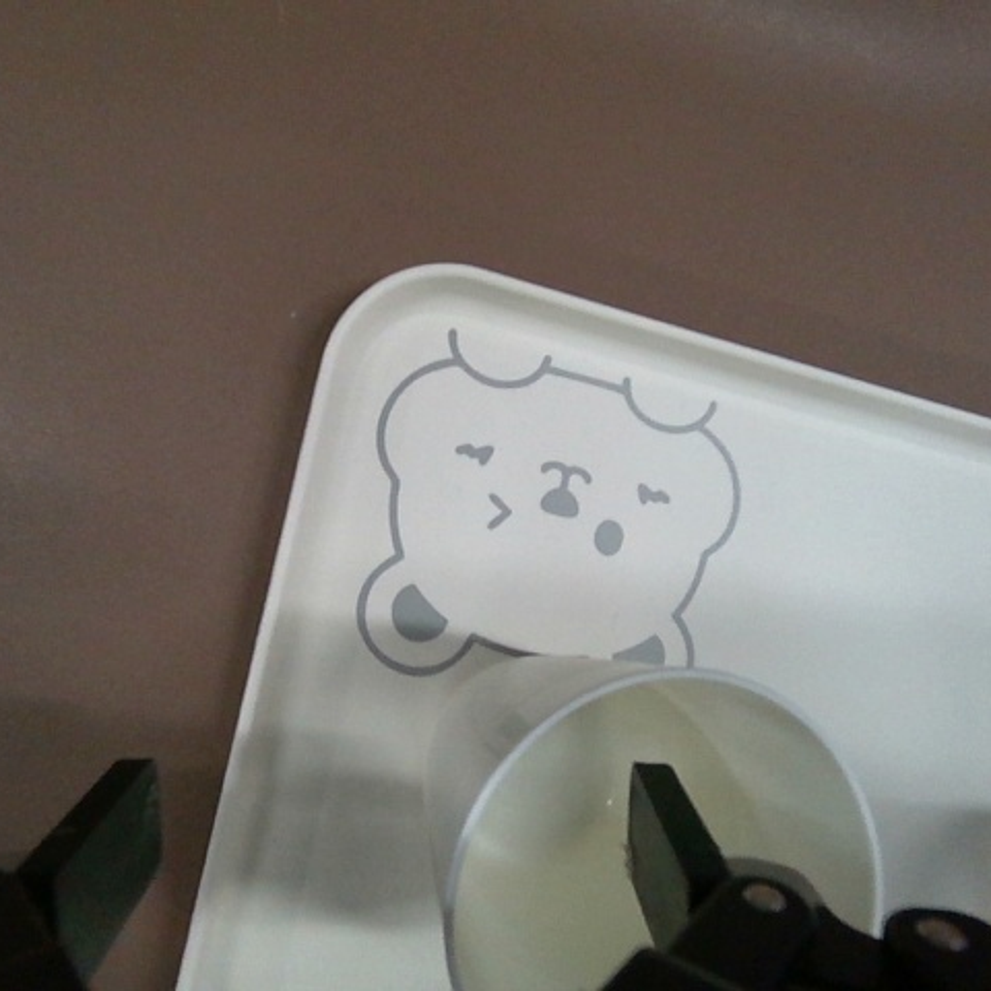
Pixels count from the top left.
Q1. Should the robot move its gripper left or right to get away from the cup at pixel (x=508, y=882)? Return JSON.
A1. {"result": "left"}

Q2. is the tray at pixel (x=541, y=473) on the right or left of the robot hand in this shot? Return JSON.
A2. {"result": "right"}

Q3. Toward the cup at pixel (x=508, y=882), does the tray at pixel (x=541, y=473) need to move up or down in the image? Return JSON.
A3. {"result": "down"}

